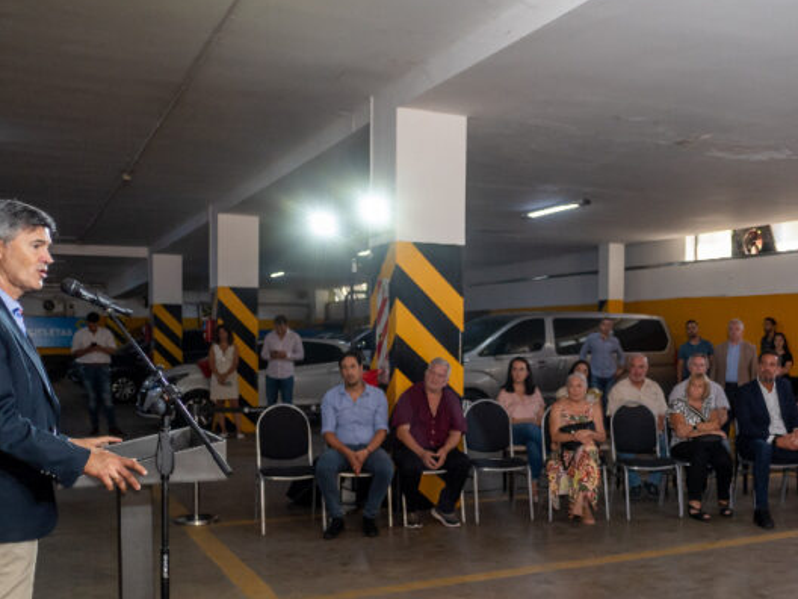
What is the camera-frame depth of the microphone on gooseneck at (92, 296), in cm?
235.5
